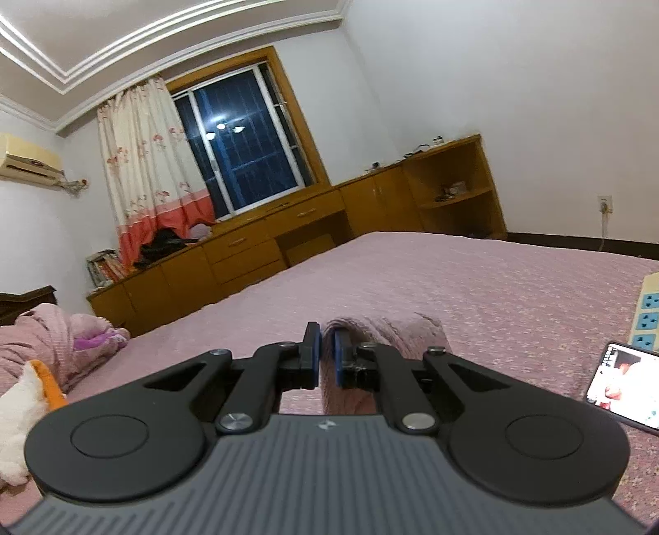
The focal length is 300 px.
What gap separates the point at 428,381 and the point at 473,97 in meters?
2.33

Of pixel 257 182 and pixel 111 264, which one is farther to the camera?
pixel 257 182

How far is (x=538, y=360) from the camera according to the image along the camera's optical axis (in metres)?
0.31

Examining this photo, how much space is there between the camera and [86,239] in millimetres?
2429

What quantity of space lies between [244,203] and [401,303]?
2.88 meters

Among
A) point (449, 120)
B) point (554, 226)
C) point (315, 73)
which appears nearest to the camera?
point (554, 226)

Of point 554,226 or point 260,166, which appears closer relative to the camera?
point 554,226

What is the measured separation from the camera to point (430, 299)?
61.6 centimetres

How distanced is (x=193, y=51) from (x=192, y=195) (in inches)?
71.71

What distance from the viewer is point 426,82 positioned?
2.21m

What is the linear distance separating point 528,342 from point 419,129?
2707 mm

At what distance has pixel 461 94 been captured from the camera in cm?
190.0

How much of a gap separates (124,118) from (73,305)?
2.19 m

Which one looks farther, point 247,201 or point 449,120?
point 247,201

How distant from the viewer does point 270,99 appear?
3.25 m

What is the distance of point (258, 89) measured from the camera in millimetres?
3214

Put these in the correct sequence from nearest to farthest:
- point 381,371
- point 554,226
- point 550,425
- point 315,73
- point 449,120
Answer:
1. point 550,425
2. point 381,371
3. point 554,226
4. point 449,120
5. point 315,73

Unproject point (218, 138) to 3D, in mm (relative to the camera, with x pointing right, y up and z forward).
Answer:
(-1259, 1372, 3160)

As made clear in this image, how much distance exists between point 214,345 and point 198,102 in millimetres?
3317

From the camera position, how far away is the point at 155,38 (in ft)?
7.65

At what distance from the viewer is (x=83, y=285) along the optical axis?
2.14 meters

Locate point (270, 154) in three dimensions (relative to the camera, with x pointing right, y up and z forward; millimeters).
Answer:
(-646, 1161, 3279)

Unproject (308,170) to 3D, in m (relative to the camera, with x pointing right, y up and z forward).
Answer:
(-0.224, 0.979, 3.351)
